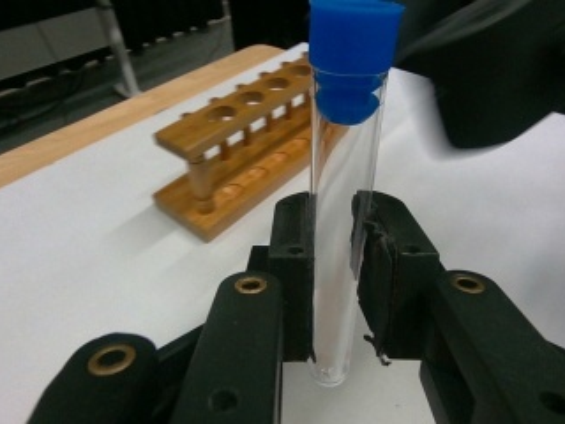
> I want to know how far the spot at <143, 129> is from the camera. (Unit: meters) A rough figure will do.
Around 0.43 m.
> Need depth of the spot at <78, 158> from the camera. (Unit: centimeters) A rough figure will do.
Around 39 cm.
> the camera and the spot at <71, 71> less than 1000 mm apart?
No.
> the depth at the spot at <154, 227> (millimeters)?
Around 314 mm.
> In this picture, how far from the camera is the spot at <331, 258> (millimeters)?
Around 83 mm.
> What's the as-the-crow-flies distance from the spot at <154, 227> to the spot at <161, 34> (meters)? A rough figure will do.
Around 2.28 m.
